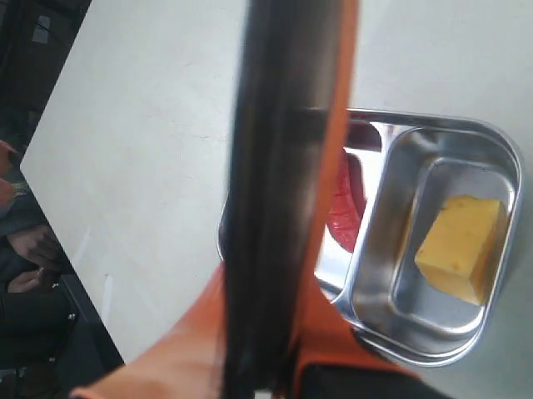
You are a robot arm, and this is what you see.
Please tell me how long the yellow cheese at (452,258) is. Roughly 2.6 inches at its longest.
